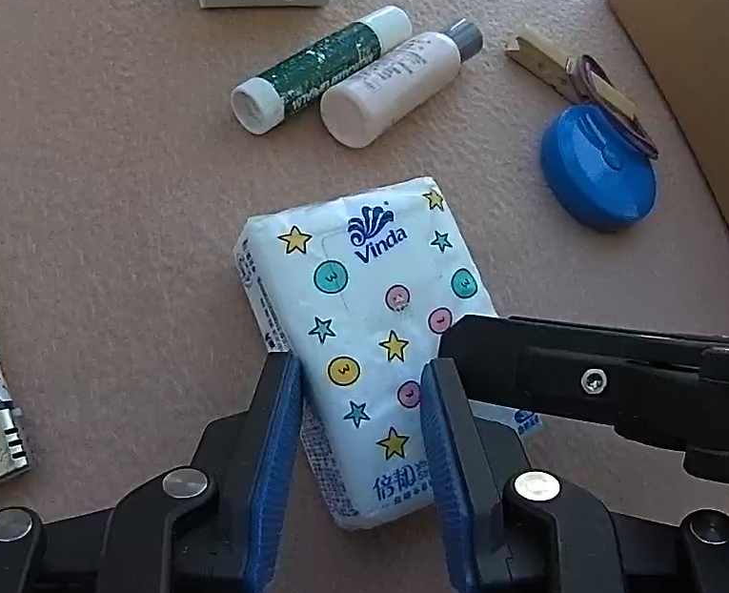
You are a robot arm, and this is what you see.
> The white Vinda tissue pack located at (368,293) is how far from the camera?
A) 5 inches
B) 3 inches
A
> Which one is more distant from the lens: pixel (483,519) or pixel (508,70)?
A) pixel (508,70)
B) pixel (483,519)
A
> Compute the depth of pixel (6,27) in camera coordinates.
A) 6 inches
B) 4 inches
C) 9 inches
A
